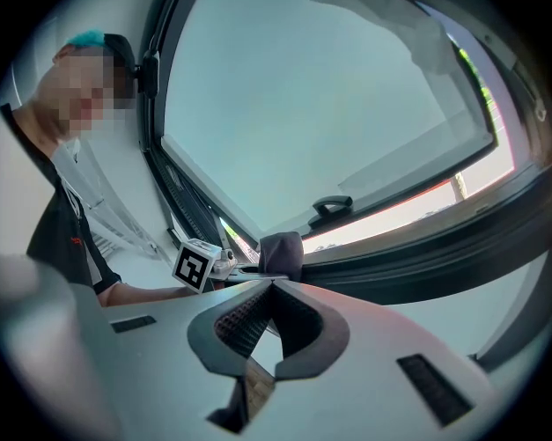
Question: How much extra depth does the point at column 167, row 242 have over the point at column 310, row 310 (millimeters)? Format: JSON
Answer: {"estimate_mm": 2136}

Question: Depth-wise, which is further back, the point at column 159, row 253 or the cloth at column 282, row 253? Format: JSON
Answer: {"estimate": "point at column 159, row 253"}

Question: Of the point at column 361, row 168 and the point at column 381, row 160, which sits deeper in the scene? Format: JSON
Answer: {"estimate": "point at column 361, row 168"}

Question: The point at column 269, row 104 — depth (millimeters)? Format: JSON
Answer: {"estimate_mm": 240}

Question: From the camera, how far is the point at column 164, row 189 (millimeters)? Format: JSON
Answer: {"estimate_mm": 477}

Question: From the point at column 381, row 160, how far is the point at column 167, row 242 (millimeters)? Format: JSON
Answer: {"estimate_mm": 3137}

